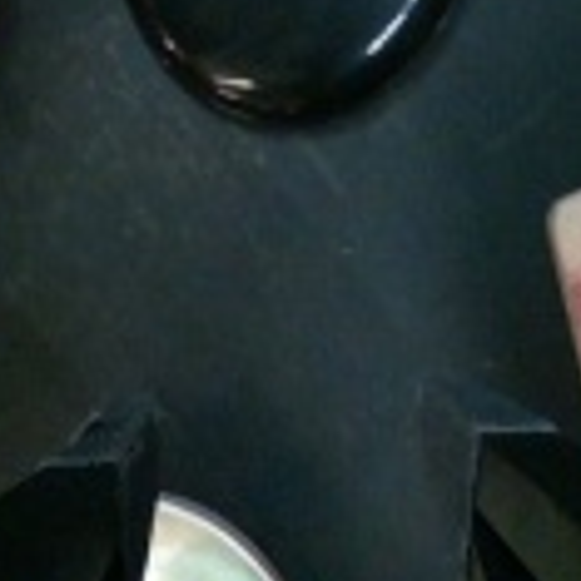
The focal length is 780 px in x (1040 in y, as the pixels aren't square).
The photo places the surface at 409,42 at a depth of 24.4cm.
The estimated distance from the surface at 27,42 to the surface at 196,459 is 11.8cm.
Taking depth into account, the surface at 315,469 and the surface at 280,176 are 7.1cm apart.
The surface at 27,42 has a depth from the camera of 25.7cm.
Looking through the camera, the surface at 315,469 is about 24.9cm away.
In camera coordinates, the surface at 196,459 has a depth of 25.1cm.
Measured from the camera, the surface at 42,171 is 25.6cm away.
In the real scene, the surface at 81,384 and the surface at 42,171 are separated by 5.5cm, point to point.
